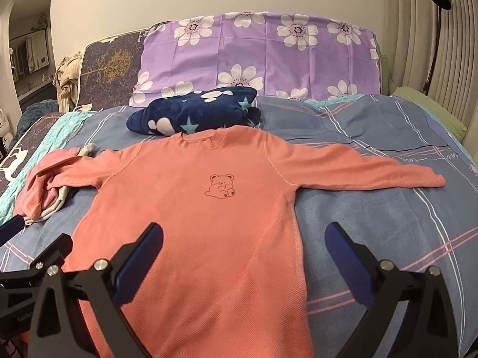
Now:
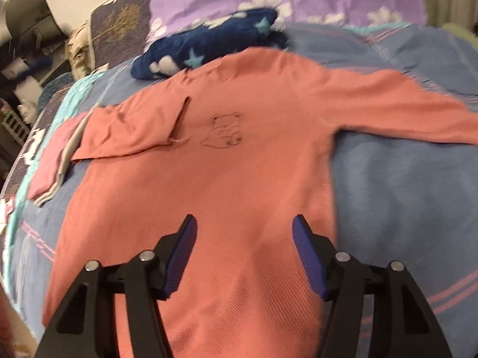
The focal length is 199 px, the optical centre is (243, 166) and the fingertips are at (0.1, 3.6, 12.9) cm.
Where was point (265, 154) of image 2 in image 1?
[252, 202]
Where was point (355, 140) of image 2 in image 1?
[310, 194]
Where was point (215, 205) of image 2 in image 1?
[218, 238]
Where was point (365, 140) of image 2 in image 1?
[317, 193]
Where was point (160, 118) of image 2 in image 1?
[164, 171]
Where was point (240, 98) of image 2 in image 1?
[230, 163]
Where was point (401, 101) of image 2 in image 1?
[342, 166]
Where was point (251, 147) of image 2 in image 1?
[242, 198]
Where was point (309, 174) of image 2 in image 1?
[281, 213]
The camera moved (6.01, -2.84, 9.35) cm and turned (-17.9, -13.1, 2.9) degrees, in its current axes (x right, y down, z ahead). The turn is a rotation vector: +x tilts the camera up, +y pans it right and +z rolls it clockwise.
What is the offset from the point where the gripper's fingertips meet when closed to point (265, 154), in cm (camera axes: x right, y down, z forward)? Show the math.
Same point in image 1: (252, 202)
Lens distortion: small
Corrected for the turn = (252, 202) rotated by (17.9, 13.1, -2.9) degrees = (299, 137)
Disparity in x = 299 - 265 = 34 px
Pixels from centre = 299 - 243 = 56 px
Depth = (focal length * move right - pixels from centre * move ahead) / disparity = (199 * 6.01 - 56 * 9.35) / 34 = (1195.99 - 523.6) / 34 = 672.39 / 34 = 19.8 cm
Right of the camera = (x - centre x) * depth / focal length = (265 - 243) * 19.8 / 199 = 2.2 cm
Down from the camera = (y - centre y) * depth / focal length = (154 - 166) * 19.8 / 199 = -1.2 cm
Offset = (right, down, depth) - fingertips = (2.2, -1.2, 19.8) - (0.1, 3.6, 12.9) = (2.1, -4.8, 6.9) cm
Would the fingertips close on that exact spot? no
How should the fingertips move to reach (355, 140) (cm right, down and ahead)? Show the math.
Same point in image 1: (310, 194)
Lens distortion: too large to triangulate
Estimated depth: about 17.7 cm
Right of the camera: about 11.4 cm
Down from the camera: about -2.6 cm
Offset = (right, down, depth) - fingertips = (11.4, -2.6, 17.7) - (0.1, 3.6, 12.9) = (11.3, -6.2, 4.8) cm
Would the fingertips close on that exact spot? no
